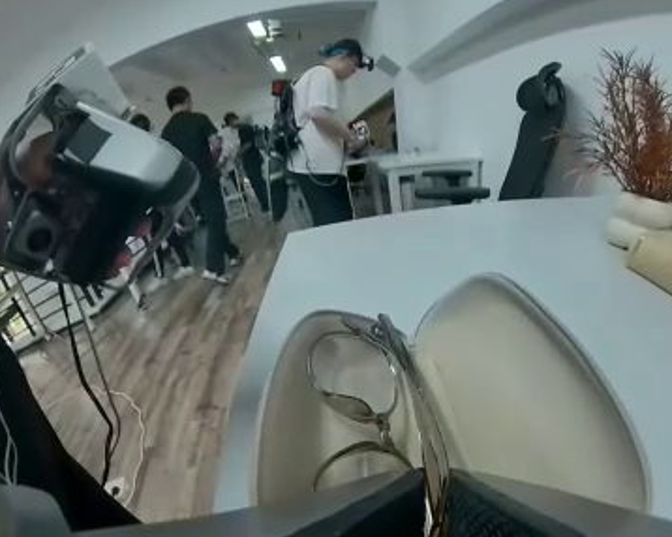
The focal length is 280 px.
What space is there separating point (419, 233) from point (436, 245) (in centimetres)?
5.6

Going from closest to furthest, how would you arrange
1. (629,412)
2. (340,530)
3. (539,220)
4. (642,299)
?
1. (340,530)
2. (629,412)
3. (642,299)
4. (539,220)

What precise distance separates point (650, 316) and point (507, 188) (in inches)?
43.47

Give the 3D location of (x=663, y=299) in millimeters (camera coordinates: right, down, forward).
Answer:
(316, 11, 160)

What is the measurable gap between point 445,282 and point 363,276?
3.78 inches

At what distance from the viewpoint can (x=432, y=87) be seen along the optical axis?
6.714 ft

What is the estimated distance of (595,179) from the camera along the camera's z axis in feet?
2.355

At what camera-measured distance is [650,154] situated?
0.669ft

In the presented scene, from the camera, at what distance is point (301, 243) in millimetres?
496

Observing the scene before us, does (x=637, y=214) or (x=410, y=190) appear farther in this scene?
(x=410, y=190)

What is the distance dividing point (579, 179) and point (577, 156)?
0.086 metres

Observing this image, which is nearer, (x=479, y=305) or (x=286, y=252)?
(x=479, y=305)

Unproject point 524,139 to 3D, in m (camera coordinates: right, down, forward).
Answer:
(0.707, -0.568, 0.973)

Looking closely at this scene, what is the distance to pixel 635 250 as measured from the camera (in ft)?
0.693

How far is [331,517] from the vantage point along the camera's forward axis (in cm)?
6.4

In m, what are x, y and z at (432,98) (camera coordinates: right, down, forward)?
(0.651, -1.357, 2.069)

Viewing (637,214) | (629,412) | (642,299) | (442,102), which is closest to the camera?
(629,412)

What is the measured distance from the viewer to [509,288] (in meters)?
0.143

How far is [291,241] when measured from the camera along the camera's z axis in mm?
519

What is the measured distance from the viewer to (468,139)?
5.453ft

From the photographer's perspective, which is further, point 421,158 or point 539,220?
point 421,158

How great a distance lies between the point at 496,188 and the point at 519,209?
1.117m

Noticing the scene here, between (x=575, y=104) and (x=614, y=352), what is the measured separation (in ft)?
3.633
